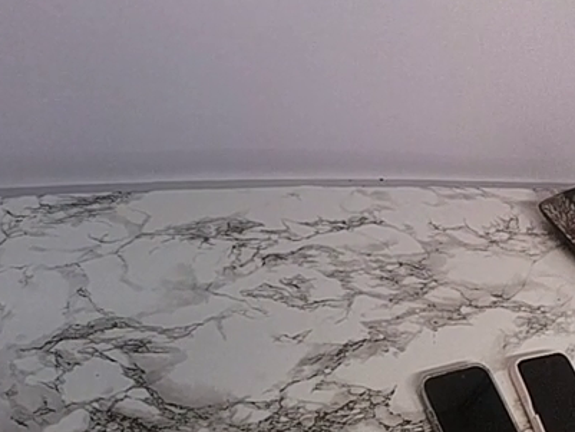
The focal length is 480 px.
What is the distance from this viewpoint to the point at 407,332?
1.430 feet

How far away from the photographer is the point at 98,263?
440 mm

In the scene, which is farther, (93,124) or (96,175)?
(96,175)

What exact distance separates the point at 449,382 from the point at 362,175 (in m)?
0.321

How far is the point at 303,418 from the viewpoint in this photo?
0.354 metres

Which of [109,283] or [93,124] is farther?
[93,124]

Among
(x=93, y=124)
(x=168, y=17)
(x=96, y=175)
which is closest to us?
(x=168, y=17)

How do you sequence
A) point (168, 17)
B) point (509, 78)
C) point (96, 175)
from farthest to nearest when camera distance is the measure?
1. point (509, 78)
2. point (96, 175)
3. point (168, 17)

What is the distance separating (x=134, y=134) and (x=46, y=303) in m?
0.223

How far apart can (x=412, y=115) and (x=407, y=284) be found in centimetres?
22.9

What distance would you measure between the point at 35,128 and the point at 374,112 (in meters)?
0.403

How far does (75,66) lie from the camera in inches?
18.08

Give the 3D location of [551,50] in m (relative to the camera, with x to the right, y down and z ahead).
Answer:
(0.362, -0.224, 0.570)

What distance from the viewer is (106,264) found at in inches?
17.40

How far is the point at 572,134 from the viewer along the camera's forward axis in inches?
26.61

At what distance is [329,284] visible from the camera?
467mm

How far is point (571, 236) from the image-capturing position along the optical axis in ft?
1.905

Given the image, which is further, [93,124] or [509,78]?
[509,78]

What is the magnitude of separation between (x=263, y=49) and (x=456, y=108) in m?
0.270

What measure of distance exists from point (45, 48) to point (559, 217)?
673 millimetres

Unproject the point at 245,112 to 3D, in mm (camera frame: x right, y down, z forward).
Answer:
(-47, -118, 544)

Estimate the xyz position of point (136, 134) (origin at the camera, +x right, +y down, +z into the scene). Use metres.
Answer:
(-0.171, -0.094, 0.529)

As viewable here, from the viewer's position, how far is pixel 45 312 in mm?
386
